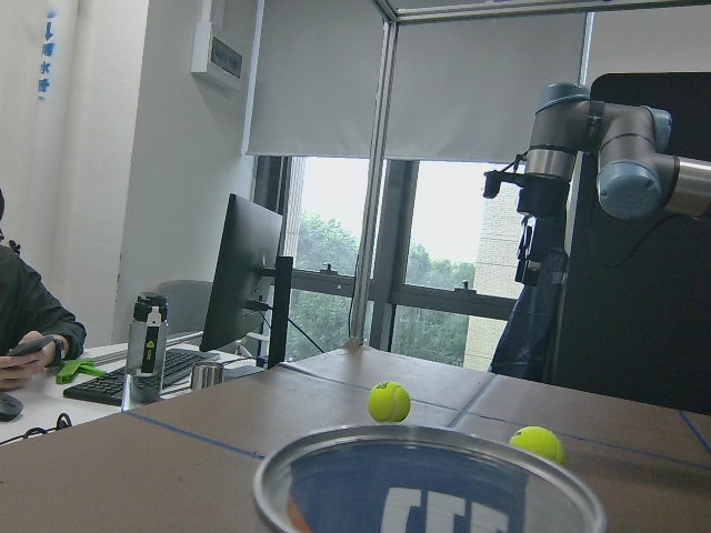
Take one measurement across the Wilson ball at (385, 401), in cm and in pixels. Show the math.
Physical size ≈ 6.5 cm
Edge pixels: (368, 401), (410, 401)
Size in pixels = 410 - 368 = 42 px
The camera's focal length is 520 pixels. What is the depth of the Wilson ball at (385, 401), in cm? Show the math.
Depth = focal length × physical size / size in pixels = 520 × 6.5 / 42 = 80.5 cm
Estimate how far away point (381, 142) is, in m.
1.40
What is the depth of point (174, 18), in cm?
232.1
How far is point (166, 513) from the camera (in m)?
0.47
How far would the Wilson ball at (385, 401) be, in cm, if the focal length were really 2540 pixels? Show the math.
Depth = focal length × physical size / size in pixels = 2540 × 6.5 / 42 = 393.1 cm
